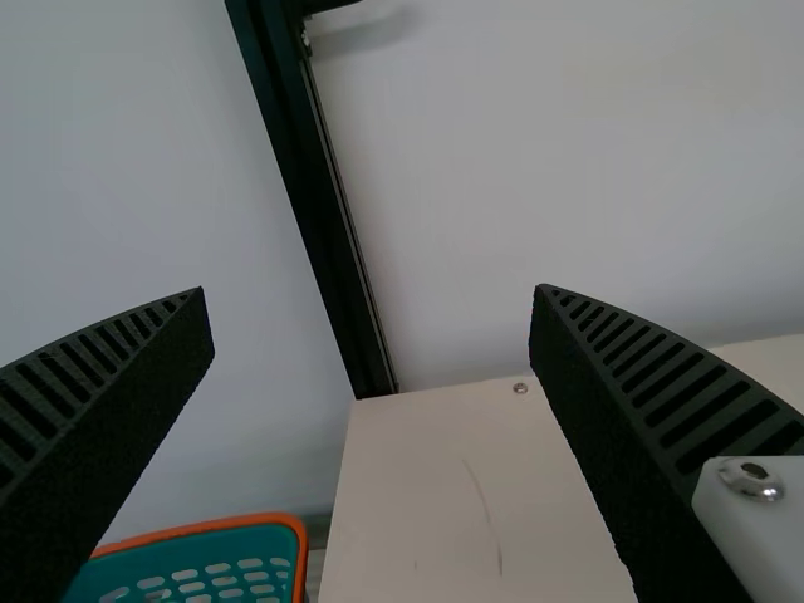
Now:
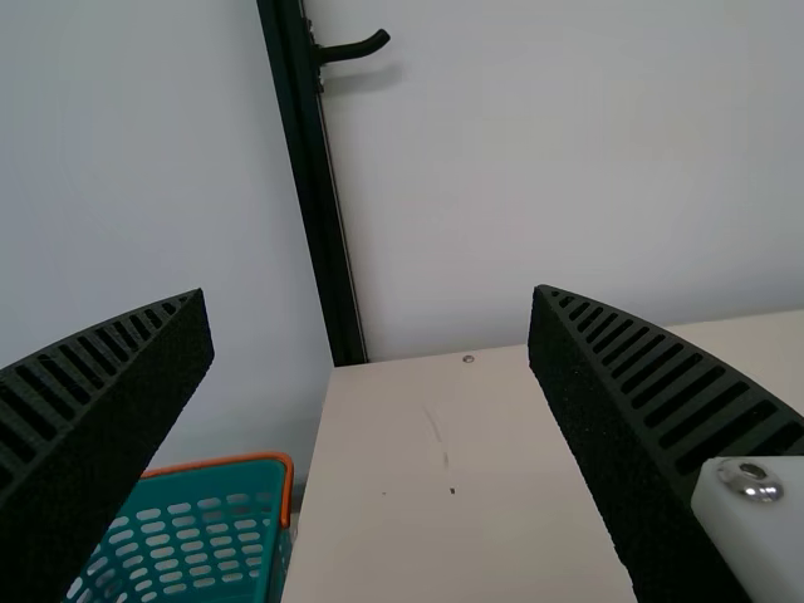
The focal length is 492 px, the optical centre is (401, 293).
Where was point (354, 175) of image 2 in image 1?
[362, 161]
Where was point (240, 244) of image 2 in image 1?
[229, 255]
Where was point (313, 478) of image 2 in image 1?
[327, 573]
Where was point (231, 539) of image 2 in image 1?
[247, 600]
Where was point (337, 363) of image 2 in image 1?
[358, 395]
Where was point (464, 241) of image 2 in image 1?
[507, 236]
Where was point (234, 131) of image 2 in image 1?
[203, 115]
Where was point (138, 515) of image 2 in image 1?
[138, 581]
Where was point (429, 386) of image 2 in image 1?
[470, 426]
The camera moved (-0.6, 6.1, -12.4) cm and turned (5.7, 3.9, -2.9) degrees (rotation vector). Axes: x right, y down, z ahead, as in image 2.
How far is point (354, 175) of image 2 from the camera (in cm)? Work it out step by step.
In image 1: (362, 161)
Lens distortion: small
Without the rotation = (362, 161) rotated by (-5.7, -3.9, 2.9) degrees = (335, 209)
Shift in y = 209 - 175 = 34 px
Pixels from centre = 209 - 293 = -84 px
Depth = (focal length * move down - pixels from centre * move ahead) / shift = (492 * 6.1 - (-84) * (-12.4)) / 34 = (3001.2 - 1041.6) / 34 = 1959.6 / 34 = 57.6 cm
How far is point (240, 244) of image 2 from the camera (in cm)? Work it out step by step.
In image 1: (229, 255)
Lens distortion: small
Without the rotation = (229, 255) rotated by (-5.7, -3.9, 2.9) degrees = (192, 294)
Shift in y = 294 - 244 = 50 px
Pixels from centre = 294 - 293 = 1 px
Depth = (focal length * move down - pixels from centre * move ahead) / shift = (492 * 6.1 - 1 * (-12.4)) / 50 = (3001.2 - (-12.4)) / 50 = 3013.6 / 50 = 60.3 cm
